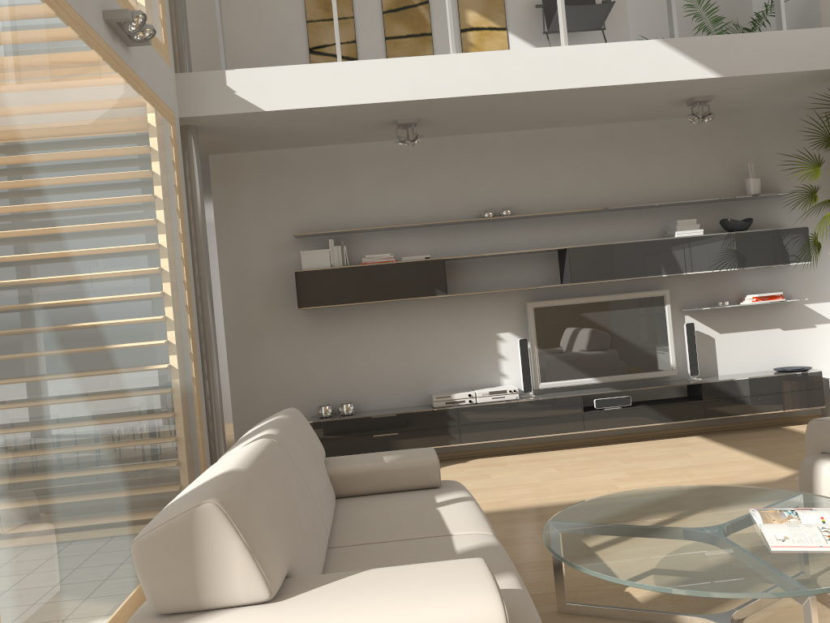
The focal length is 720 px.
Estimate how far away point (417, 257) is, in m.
5.889
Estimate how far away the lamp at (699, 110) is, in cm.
561.9
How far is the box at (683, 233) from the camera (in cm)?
604.6
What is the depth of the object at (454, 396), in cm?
591.2
